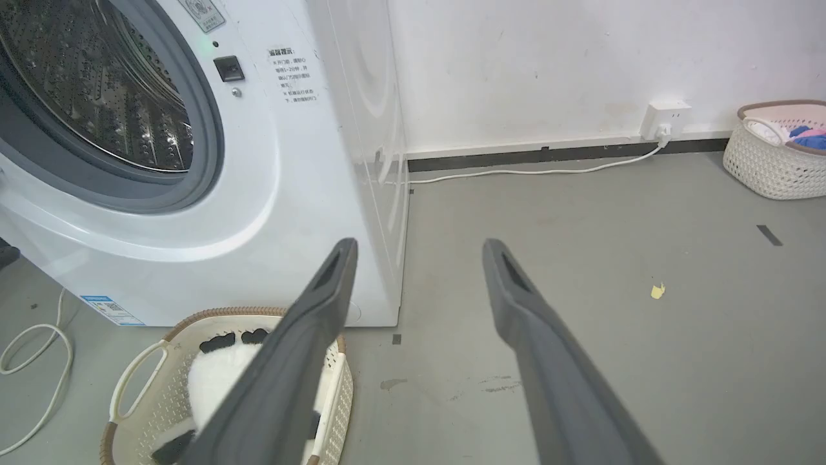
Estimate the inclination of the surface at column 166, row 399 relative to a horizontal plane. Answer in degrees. 83 degrees.
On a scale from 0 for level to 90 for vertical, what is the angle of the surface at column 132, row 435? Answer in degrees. 84 degrees.
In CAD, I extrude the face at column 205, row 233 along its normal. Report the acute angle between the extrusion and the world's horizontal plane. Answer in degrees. 8 degrees.
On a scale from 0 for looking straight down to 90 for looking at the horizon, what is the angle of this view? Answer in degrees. 45 degrees.
